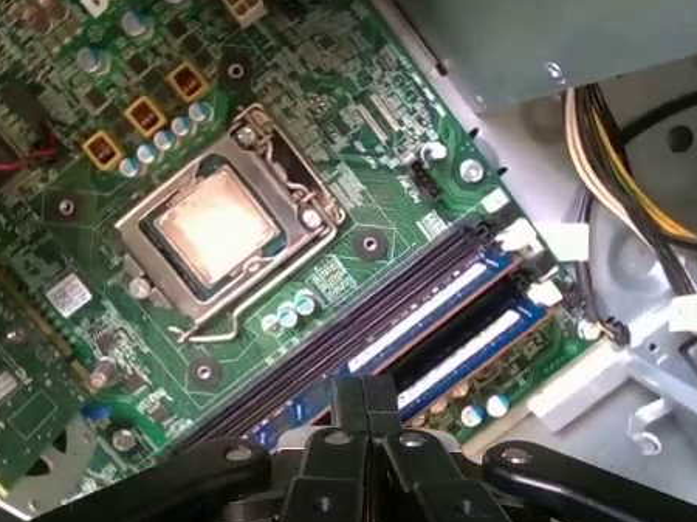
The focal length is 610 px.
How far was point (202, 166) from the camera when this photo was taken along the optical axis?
0.203 metres

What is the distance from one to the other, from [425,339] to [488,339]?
0.067 ft

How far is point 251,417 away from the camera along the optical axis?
0.707 feet

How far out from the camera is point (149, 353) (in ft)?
0.708

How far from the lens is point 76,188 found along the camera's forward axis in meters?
0.205

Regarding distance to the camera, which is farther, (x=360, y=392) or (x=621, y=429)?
(x=621, y=429)

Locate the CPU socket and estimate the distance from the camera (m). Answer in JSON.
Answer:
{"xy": [222, 223], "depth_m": 0.206}

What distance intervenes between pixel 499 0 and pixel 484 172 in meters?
0.077

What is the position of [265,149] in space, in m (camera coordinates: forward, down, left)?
(0.205, -0.038, 0.028)

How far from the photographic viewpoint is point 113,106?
0.202 m

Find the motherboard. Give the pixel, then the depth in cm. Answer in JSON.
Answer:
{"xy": [51, 95], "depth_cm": 20.0}

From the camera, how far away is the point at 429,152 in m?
0.209

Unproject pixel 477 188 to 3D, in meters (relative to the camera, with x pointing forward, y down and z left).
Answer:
(0.217, -0.026, -0.045)

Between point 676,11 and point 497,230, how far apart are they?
4.29 inches

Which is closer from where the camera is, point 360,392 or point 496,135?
point 360,392

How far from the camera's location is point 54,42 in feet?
0.647

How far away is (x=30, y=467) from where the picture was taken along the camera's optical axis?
159mm

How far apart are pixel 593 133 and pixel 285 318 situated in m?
0.121

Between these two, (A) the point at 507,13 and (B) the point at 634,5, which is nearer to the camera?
(B) the point at 634,5
